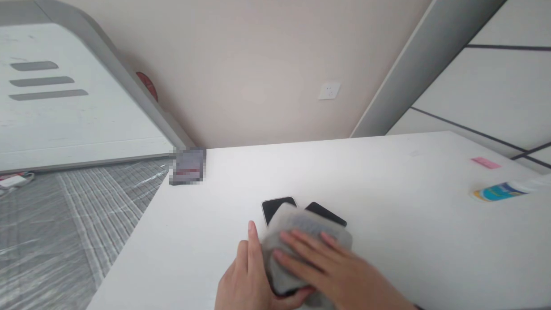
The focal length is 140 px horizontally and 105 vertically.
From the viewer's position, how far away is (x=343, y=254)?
0.206m

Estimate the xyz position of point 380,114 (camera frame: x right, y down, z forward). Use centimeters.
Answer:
(52.4, -26.7, 75.4)

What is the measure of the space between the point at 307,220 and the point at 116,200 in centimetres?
70.6

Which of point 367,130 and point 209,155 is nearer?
point 209,155

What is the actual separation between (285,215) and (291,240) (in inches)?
2.05

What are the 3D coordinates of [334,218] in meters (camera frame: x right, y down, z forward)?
(0.106, 0.153, 0.260)

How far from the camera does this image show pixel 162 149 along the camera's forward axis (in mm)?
603

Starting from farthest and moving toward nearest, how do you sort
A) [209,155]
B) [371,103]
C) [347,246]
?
[371,103]
[209,155]
[347,246]

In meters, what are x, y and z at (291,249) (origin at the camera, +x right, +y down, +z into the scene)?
(0.024, 0.189, 0.208)

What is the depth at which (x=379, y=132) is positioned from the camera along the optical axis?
2.600 feet

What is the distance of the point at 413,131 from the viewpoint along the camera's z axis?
3.664ft

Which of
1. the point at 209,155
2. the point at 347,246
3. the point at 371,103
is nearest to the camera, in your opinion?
the point at 347,246

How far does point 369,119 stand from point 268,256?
0.918 meters

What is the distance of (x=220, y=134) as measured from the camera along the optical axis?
2.474ft

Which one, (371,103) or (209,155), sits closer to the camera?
(209,155)

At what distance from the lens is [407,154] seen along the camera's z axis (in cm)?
41.8

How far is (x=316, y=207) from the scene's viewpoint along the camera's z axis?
274 mm

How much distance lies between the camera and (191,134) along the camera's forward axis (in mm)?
721

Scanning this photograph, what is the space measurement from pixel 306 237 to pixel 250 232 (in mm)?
95

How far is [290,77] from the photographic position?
2.198 feet

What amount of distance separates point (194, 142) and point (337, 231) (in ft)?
2.552

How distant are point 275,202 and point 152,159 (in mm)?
706

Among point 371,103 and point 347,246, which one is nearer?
point 347,246
